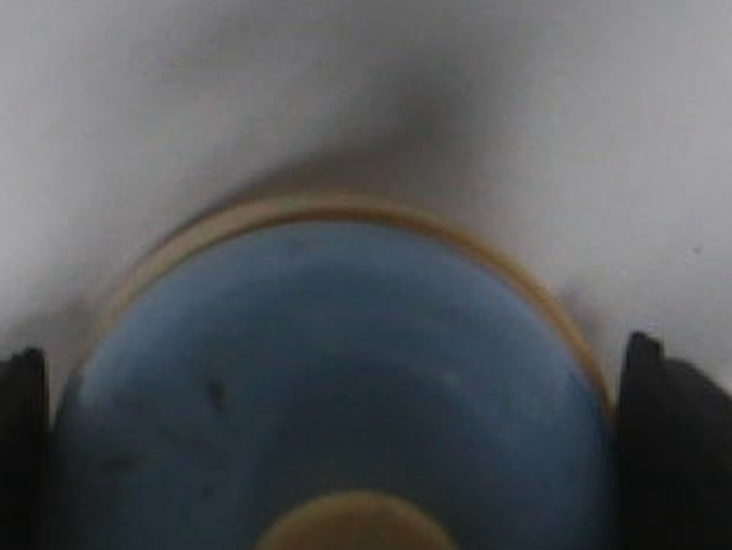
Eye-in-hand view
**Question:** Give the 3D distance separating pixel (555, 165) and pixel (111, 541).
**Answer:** Approx. 7.3 centimetres

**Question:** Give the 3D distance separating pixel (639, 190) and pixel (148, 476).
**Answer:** Approx. 7.6 centimetres

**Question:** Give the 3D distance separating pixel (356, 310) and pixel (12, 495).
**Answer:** Approx. 3.7 centimetres

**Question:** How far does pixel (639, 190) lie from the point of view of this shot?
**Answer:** Approx. 14.9 centimetres

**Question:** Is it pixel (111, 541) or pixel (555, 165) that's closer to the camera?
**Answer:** Pixel (111, 541)

